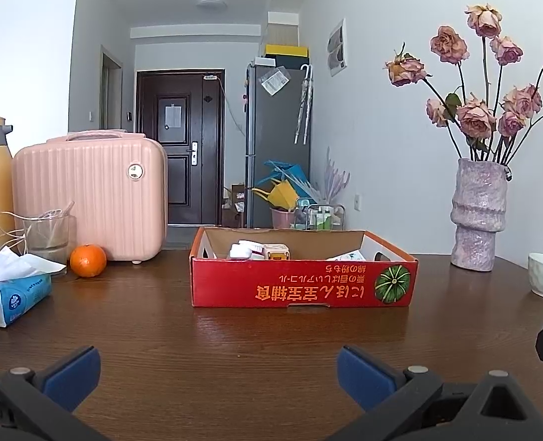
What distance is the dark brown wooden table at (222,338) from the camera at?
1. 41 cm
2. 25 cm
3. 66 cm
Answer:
1
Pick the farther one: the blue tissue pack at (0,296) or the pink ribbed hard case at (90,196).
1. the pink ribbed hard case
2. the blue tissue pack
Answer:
1
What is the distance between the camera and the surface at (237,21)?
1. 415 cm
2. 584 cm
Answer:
1
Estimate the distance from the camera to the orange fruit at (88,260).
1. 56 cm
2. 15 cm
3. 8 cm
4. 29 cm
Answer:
1
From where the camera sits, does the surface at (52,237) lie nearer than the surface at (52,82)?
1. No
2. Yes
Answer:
2
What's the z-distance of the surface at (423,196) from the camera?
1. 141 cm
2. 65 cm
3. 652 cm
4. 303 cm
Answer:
1
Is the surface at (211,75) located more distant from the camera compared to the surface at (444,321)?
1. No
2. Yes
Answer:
2
